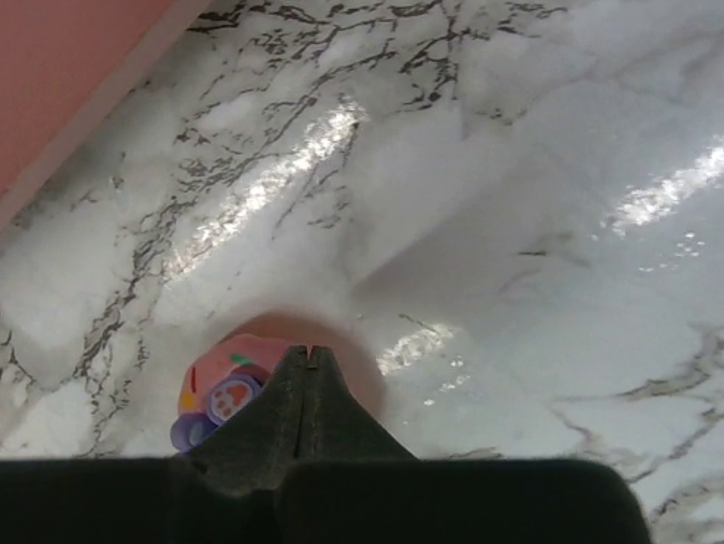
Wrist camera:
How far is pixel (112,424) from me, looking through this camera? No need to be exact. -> 8 inches
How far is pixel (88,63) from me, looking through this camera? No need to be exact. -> 5 inches
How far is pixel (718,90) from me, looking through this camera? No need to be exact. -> 5 inches
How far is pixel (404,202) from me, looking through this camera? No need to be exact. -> 6 inches
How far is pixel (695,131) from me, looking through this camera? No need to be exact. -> 5 inches
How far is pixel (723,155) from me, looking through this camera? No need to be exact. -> 5 inches
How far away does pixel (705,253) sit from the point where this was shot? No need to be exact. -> 6 inches
